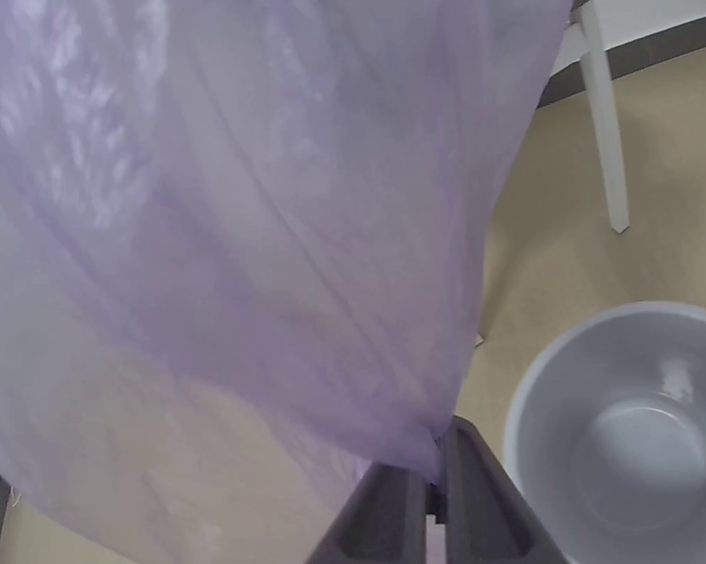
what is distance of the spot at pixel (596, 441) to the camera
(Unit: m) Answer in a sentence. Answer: The z-distance from the camera to the spot at pixel (596, 441) is 0.397 metres.
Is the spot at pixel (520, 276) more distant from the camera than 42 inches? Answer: nope
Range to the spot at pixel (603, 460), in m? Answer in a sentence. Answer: The depth of the spot at pixel (603, 460) is 0.382 metres.
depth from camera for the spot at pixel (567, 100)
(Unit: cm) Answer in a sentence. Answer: The spot at pixel (567, 100) is at a depth of 77.4 centimetres.
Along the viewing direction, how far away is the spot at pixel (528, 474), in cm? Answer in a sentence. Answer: In this image, the depth of the spot at pixel (528, 474) is roughly 26.8 centimetres.
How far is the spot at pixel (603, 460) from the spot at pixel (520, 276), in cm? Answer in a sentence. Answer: The straight-line distance between the spot at pixel (603, 460) and the spot at pixel (520, 276) is 34.1 centimetres.
